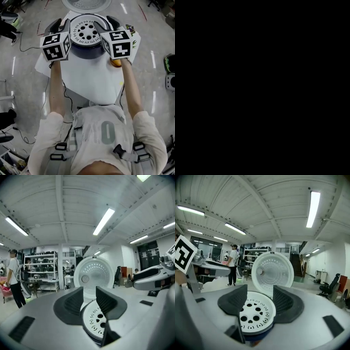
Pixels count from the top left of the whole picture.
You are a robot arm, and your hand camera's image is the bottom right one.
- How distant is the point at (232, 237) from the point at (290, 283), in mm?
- 5009mm.
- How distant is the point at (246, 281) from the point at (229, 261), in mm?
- 1376mm.
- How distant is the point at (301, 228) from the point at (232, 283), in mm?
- 4025mm.
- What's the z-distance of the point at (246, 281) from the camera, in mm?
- 2505mm.
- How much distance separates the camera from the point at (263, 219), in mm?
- 1780mm.
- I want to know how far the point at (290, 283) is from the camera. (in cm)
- 23.1cm.
